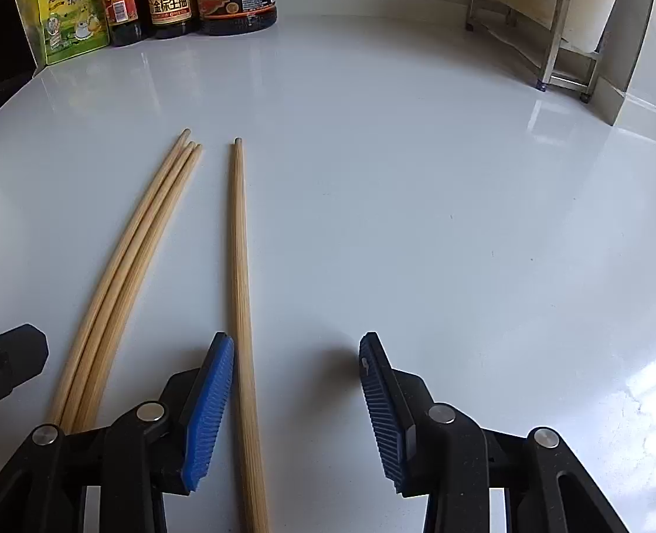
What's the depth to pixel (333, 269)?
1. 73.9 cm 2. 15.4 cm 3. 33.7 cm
2.
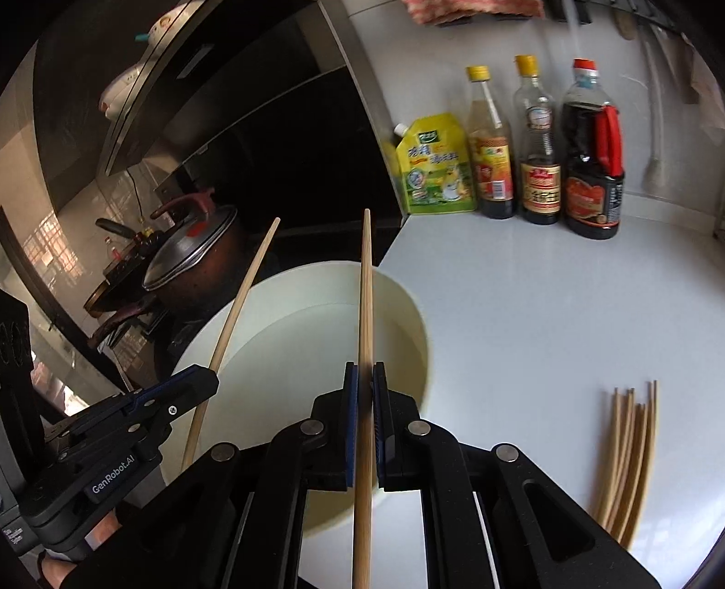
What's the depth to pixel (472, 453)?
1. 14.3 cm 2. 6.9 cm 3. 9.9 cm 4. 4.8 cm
2.
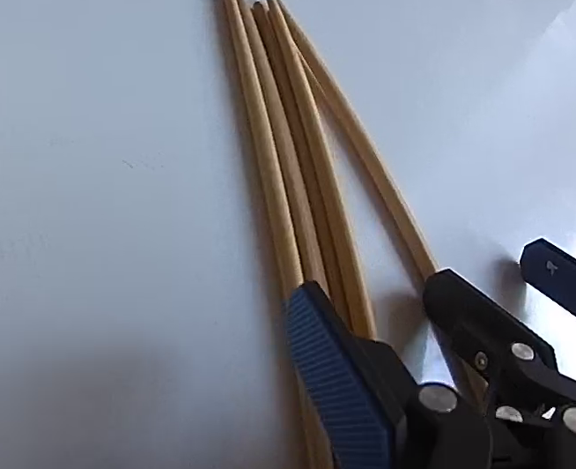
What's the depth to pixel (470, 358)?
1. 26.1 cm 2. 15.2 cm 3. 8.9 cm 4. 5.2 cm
2.
